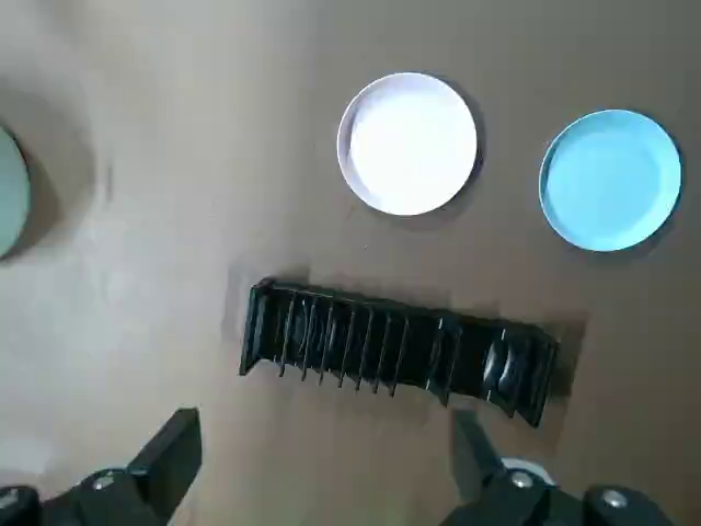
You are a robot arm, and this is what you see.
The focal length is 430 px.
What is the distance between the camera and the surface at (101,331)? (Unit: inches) 25.1 inches
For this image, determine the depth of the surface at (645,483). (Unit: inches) 24.8 inches
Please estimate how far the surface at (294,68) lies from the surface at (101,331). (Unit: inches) 18.9 inches
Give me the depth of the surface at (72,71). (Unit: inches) 23.1 inches
